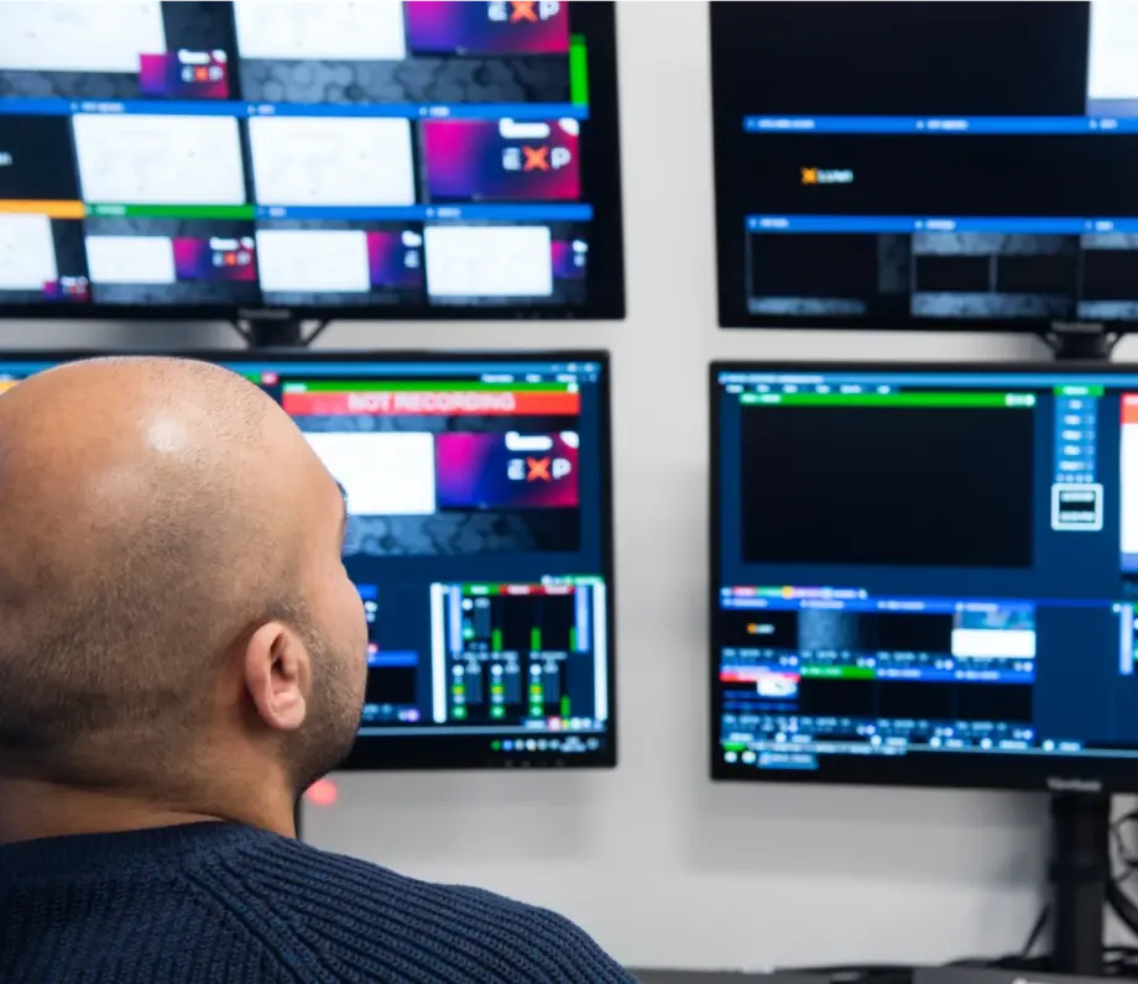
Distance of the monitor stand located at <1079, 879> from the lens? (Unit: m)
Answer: The camera is 1.655 metres from the monitor stand located at <1079, 879>.
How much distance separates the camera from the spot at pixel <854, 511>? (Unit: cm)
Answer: The spot at pixel <854, 511> sits about 160.3 centimetres away.
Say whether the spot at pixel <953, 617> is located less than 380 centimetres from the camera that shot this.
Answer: Yes
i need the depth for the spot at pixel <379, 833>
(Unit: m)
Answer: Maybe 1.776 metres.
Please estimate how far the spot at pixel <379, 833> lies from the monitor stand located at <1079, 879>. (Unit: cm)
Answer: That's roughly 56.8 centimetres.
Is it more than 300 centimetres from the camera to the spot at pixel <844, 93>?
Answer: No
